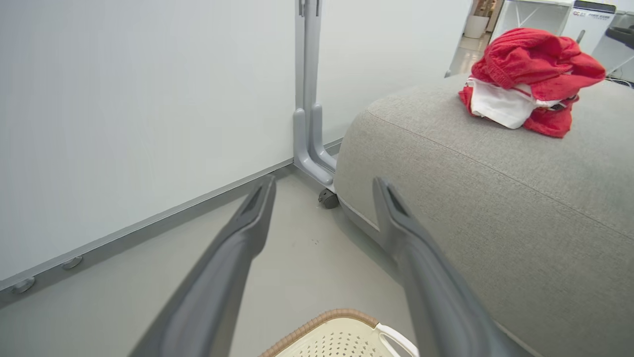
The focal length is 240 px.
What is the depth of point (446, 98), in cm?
46.4
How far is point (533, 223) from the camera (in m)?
0.298
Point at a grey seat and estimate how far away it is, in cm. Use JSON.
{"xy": [522, 192], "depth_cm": 30.9}
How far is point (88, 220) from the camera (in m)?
0.455
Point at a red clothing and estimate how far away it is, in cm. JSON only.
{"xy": [538, 58], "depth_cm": 32.9}
